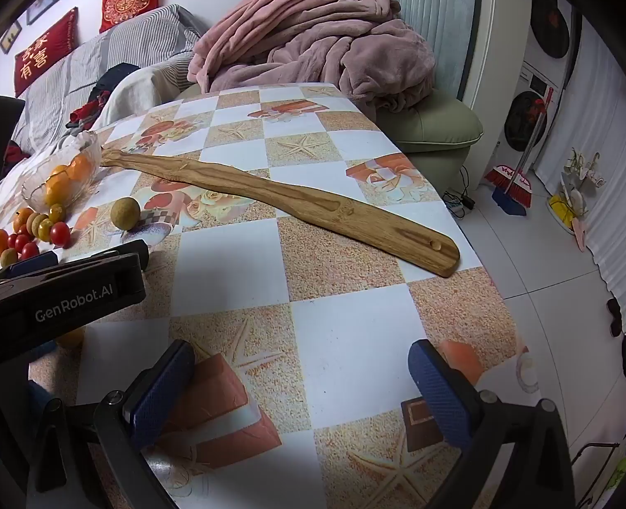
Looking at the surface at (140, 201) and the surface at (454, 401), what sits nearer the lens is the surface at (454, 401).
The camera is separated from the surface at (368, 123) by 275 millimeters.
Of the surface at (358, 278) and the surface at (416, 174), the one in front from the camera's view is the surface at (358, 278).
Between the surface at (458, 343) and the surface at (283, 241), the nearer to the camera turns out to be the surface at (458, 343).
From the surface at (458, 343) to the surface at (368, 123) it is 263 millimeters.
